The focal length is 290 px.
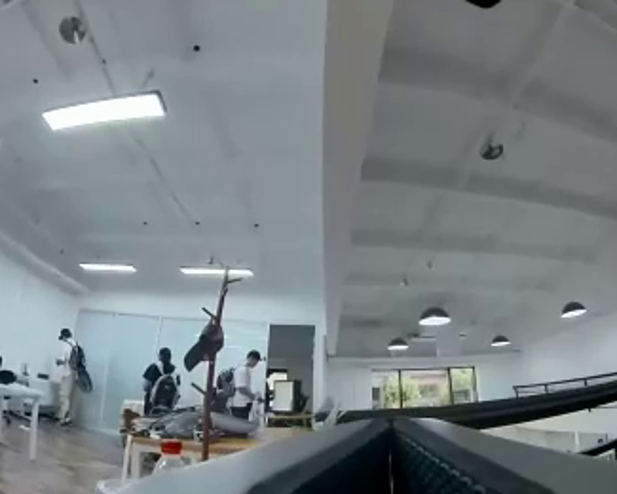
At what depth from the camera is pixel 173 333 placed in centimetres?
608.1

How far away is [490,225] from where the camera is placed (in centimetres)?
423.1

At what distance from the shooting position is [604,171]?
8.814 feet

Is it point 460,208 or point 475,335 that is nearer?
point 460,208

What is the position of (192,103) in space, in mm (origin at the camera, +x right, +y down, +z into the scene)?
(-1339, -1593, 3164)

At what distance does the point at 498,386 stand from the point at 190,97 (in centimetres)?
903.3

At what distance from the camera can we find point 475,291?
6183mm

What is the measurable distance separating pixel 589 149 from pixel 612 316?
16.002 ft

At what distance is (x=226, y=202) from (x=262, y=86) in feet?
7.165

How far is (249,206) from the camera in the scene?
4764mm

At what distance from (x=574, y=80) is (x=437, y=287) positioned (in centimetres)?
507.2

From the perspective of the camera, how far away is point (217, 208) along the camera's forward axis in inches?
192.49

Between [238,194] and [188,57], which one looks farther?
[238,194]

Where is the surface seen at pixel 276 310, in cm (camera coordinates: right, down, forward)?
(-72.8, 136.6, 628.6)

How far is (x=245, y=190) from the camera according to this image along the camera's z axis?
14.624 ft

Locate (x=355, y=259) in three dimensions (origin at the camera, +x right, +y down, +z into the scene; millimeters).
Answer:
(890, 228, 5441)

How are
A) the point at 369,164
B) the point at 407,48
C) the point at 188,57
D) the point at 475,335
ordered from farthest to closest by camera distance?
the point at 475,335 → the point at 369,164 → the point at 188,57 → the point at 407,48

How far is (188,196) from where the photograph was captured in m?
4.674

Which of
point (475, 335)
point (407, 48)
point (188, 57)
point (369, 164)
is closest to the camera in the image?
point (407, 48)

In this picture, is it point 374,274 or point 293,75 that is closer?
point 293,75

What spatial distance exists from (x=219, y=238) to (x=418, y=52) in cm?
462.8

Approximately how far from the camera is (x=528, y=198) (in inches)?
136.29

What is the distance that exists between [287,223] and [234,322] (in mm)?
2607
